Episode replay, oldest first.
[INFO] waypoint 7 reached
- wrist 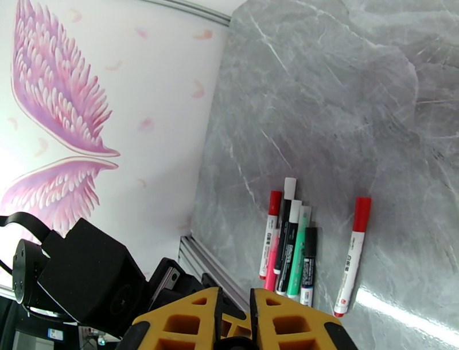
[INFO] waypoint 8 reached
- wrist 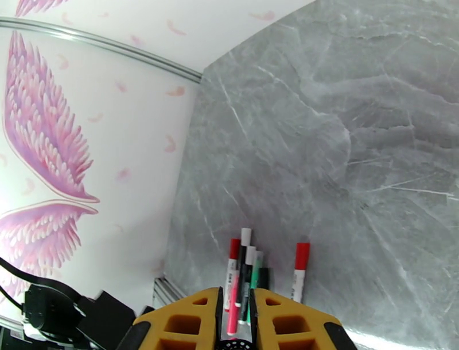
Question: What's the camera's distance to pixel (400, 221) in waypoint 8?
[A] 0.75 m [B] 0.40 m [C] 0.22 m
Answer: C

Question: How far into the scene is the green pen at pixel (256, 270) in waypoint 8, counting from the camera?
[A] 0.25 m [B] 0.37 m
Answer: B

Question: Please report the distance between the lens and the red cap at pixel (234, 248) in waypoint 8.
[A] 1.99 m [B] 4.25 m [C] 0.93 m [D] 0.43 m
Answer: D

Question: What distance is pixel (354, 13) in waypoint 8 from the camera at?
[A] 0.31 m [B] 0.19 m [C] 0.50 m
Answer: A

